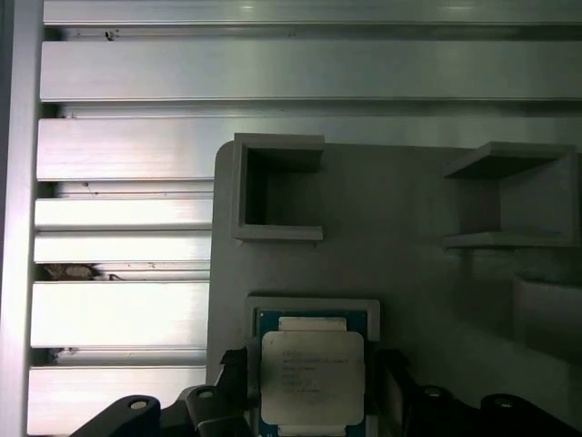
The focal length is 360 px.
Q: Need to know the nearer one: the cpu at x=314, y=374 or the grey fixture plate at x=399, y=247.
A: the cpu
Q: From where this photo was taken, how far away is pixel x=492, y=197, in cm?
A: 16.8 centimetres
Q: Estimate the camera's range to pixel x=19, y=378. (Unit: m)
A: 0.168 metres
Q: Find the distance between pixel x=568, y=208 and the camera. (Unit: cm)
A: 13.0 centimetres
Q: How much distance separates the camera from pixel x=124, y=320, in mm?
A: 170 millimetres
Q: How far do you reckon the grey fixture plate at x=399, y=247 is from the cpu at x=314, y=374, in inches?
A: 2.7 inches
